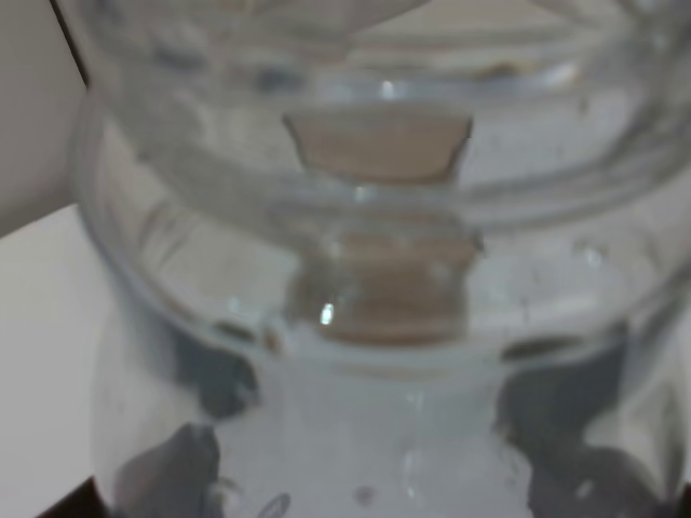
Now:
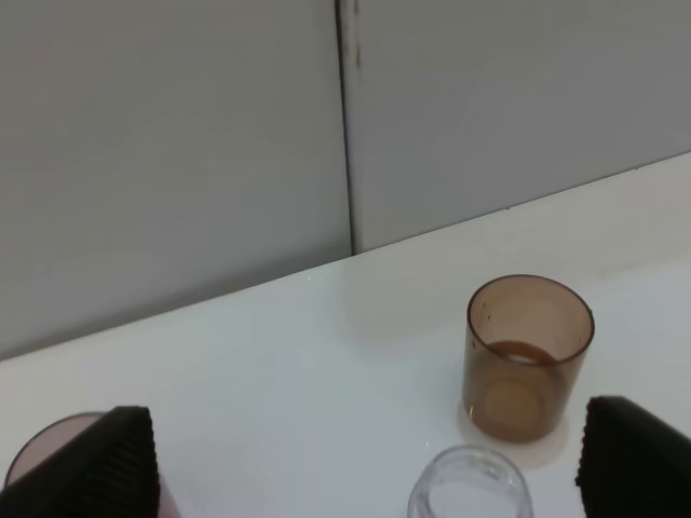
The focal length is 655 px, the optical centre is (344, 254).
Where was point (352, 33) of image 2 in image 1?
out of view
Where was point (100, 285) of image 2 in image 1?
out of view
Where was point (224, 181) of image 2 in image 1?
out of view
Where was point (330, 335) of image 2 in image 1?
[80, 268]
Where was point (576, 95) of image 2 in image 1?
out of view
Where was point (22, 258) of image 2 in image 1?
out of view
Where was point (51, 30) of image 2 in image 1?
out of view
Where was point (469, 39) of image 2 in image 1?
out of view
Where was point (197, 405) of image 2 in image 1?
out of view
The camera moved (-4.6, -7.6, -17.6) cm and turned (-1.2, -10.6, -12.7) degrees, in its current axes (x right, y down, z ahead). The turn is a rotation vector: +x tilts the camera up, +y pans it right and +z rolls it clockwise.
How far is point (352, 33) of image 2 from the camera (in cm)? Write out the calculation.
In image 1: out of view, so can't triangulate
Depth ≈ 44.3 cm
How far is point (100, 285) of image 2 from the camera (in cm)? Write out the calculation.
In image 1: out of view, so can't triangulate
Depth ≈ 49.5 cm
